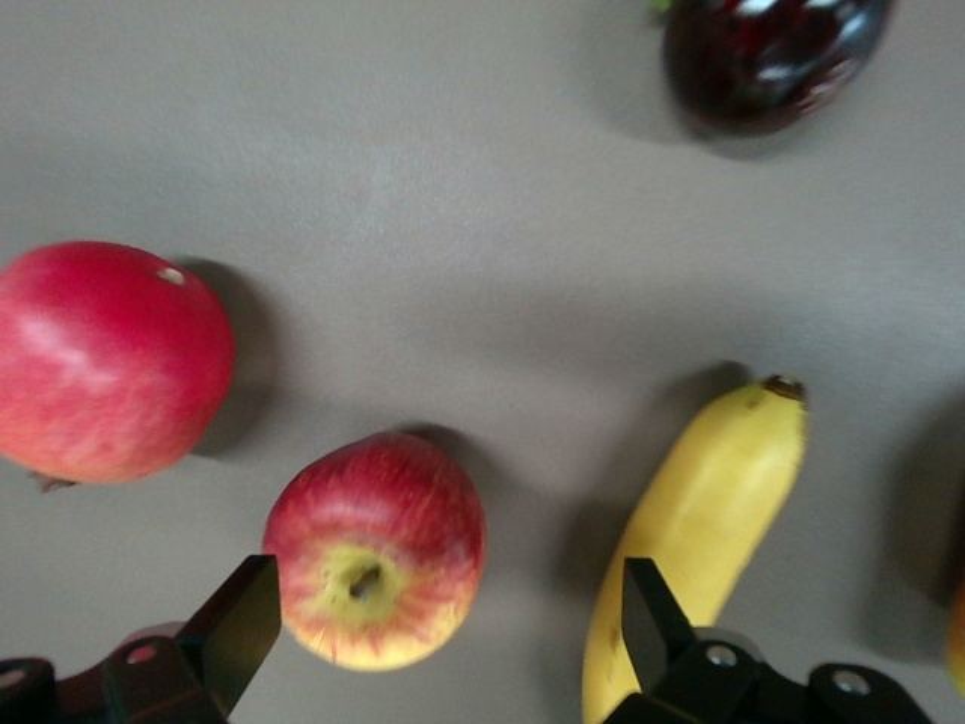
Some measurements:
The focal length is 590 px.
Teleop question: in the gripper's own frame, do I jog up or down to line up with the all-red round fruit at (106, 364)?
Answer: You'd move up.
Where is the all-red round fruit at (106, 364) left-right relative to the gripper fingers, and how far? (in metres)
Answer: Best guess: 0.098 metres to the left.
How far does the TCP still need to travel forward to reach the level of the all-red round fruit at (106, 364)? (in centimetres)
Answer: 0.6 centimetres in the pointing direction.
